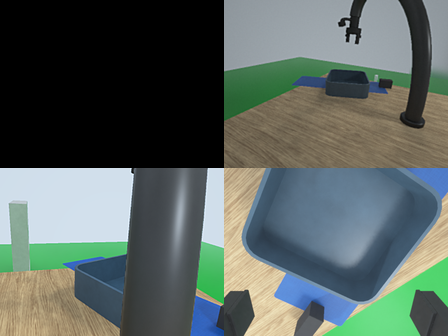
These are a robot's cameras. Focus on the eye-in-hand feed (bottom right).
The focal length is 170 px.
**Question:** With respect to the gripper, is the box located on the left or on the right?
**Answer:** Going by the photo, left.

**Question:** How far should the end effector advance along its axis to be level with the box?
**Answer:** 8.4 inches along the approach axis.

